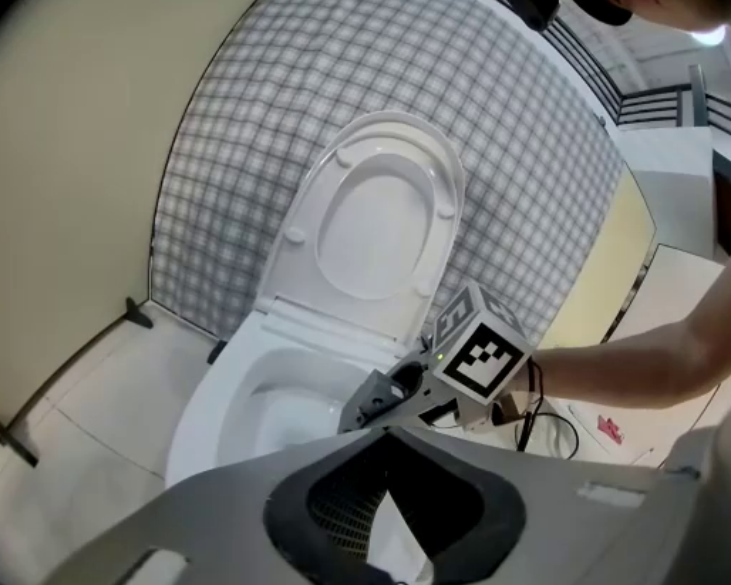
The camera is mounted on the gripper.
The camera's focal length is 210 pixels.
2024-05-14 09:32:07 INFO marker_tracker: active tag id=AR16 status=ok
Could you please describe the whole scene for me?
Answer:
A white toilet with its lid raised stands in front of a panel covered in a grey and white checked pattern, with a plain pale panel to the left. On the right, a person's arm reaches in beside a device carrying a cube with black and white square markers. Part of a grey gripper fills the bottom of the view, and the floor is light-coloured tile.
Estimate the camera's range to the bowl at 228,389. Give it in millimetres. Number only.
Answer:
250
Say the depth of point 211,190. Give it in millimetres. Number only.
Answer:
665
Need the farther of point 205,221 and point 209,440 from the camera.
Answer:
point 205,221
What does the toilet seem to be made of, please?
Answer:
It seems to be made of white ceramic, with a plastic seat and lid.
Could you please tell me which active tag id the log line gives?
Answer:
The tag id is AR16.
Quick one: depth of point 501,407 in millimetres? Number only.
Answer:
185
